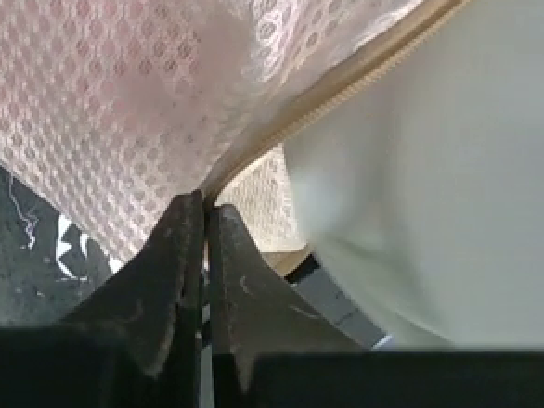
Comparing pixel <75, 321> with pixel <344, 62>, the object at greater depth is pixel <344, 62>.
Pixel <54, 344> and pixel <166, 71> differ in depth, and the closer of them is pixel <54, 344>.
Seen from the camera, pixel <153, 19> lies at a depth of 0.133 meters.
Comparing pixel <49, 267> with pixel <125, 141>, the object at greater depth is pixel <49, 267>.
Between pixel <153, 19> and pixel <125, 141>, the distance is 0.027 meters.
